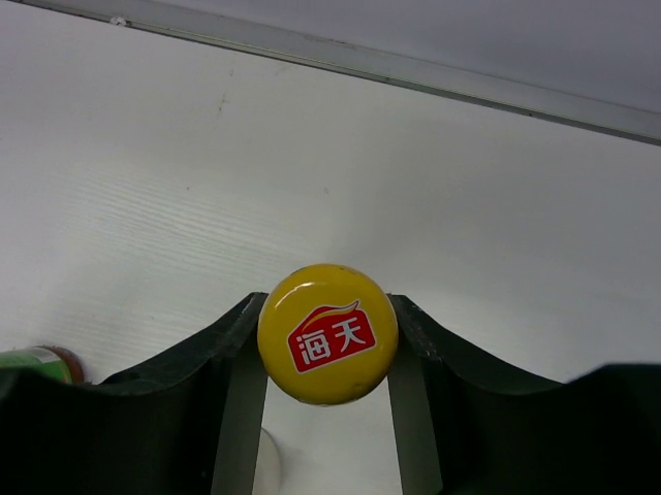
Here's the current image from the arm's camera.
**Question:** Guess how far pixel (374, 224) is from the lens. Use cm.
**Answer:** 28.8 cm.

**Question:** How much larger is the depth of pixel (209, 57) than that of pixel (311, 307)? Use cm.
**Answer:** 20.7 cm.

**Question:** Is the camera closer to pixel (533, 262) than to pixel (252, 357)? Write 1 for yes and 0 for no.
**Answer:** 0

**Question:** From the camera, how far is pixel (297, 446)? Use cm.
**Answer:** 26.5 cm.

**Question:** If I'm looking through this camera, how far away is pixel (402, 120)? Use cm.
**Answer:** 29.9 cm.

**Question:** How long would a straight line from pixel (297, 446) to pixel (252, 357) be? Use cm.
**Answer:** 18.5 cm.

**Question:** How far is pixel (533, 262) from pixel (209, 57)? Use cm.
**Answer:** 28.2 cm.

